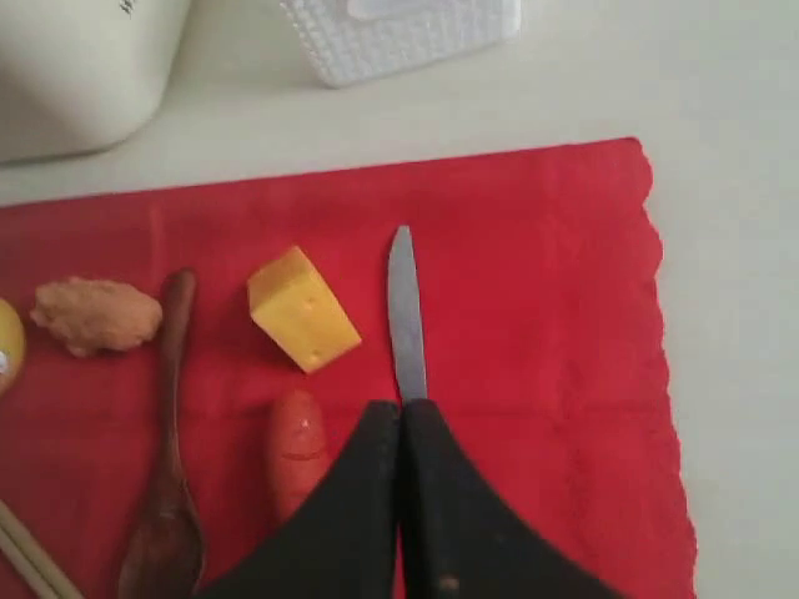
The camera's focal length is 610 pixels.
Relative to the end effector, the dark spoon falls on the left.
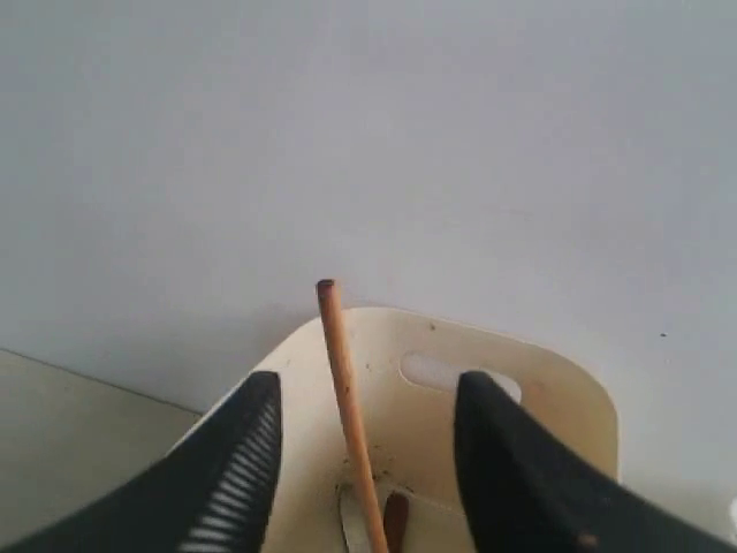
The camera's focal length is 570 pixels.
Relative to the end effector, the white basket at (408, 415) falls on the right.
